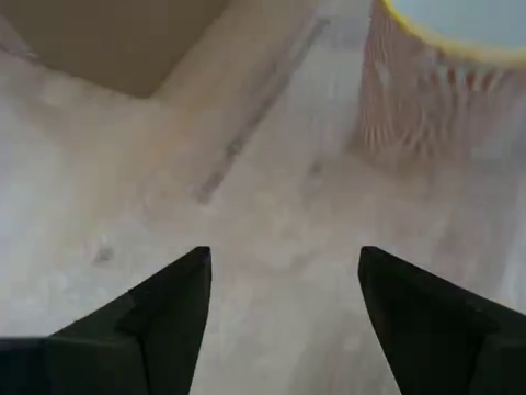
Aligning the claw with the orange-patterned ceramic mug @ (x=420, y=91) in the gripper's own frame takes 2 inches to the right and 2 inches up.
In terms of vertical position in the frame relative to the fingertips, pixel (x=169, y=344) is further down.
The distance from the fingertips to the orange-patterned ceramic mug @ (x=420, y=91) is 4 inches.
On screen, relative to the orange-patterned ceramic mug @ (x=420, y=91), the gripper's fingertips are lower.
